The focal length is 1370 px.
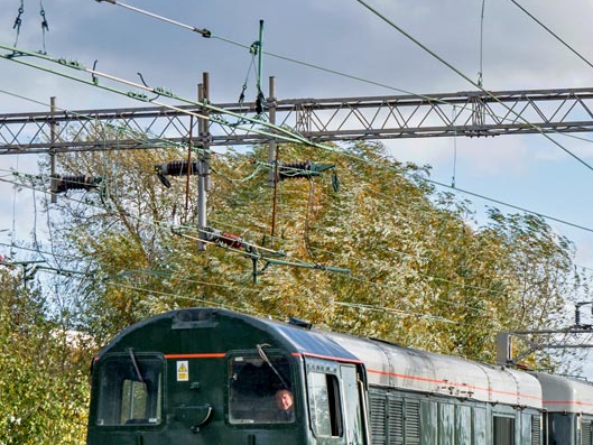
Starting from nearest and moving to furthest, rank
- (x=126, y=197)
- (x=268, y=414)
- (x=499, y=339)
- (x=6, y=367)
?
(x=268, y=414), (x=6, y=367), (x=499, y=339), (x=126, y=197)

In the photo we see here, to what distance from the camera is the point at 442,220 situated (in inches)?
1643

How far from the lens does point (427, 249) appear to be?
36502 mm

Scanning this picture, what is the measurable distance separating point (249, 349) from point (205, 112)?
5.72 metres

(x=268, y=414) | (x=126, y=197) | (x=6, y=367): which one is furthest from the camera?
(x=126, y=197)

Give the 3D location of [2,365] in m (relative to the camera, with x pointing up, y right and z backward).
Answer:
(-2.50, -5.06, -24.27)

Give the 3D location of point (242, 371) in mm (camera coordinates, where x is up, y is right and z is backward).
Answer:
(-1564, -564, -14458)

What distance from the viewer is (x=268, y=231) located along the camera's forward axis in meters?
34.6

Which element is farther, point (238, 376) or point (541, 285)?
point (541, 285)

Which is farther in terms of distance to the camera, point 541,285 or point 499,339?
point 541,285

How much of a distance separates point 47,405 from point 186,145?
21.8 ft

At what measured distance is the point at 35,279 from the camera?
35.9 m

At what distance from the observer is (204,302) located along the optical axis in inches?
1256

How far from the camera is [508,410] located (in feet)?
66.5

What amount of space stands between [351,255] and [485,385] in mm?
15254

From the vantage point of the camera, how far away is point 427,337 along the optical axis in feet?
112

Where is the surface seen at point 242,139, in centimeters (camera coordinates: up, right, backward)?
(121, -78, -2053)

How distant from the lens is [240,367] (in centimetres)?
1447

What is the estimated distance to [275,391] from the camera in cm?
1424

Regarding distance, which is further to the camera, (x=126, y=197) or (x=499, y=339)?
(x=126, y=197)

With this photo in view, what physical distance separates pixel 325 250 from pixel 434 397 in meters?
17.8

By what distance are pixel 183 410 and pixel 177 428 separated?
197mm

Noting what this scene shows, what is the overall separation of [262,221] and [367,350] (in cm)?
1955
